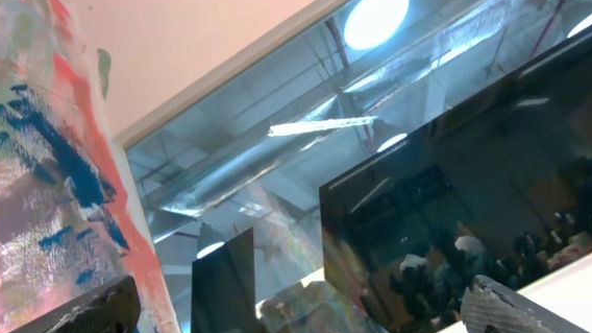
What's the depth of the spot at column 37, row 231 in this frame?
A. 0.127 m
B. 0.628 m
C. 0.216 m
D. 0.368 m
B. 0.628 m
Estimate, in the real 3D scene, the distance from the spot at column 68, row 42 to the spot at column 37, row 231.
A. 0.688 m
B. 0.479 m
A. 0.688 m
What's the spatial distance between the spot at column 218, row 256 and the spot at column 350, row 4?
A. 2.907 m
B. 5.434 m
C. 1.555 m
D. 0.832 m
D. 0.832 m
